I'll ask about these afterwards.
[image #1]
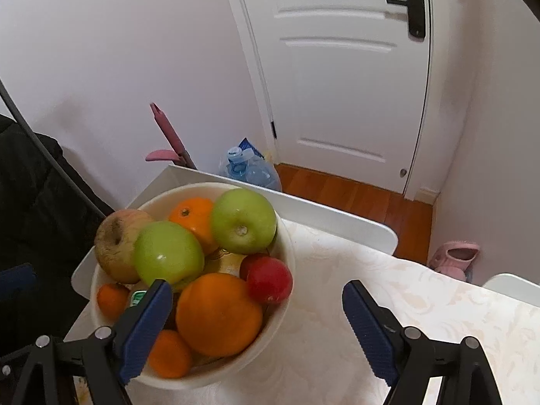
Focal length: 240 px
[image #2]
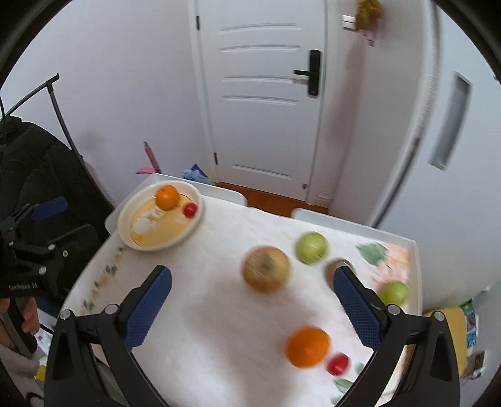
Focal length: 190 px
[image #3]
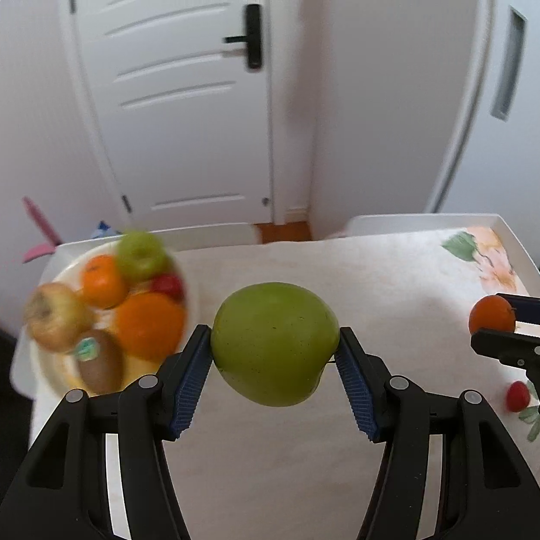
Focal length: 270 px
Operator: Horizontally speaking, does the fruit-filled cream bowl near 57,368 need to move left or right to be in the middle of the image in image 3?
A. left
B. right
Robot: B
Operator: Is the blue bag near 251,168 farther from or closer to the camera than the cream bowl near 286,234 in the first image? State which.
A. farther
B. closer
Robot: A
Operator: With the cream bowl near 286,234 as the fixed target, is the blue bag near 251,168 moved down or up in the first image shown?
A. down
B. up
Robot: A
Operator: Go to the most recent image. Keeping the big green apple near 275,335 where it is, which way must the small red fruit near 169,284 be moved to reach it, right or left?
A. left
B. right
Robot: B
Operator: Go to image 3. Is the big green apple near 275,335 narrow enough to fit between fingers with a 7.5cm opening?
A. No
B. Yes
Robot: B
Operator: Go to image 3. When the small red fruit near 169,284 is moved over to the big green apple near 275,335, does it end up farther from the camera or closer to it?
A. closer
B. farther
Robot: A
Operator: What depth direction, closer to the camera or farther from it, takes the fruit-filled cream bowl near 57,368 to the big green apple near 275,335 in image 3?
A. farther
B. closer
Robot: B
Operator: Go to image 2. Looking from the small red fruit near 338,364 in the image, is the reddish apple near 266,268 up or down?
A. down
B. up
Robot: B
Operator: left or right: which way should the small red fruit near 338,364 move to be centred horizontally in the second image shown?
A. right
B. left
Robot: B
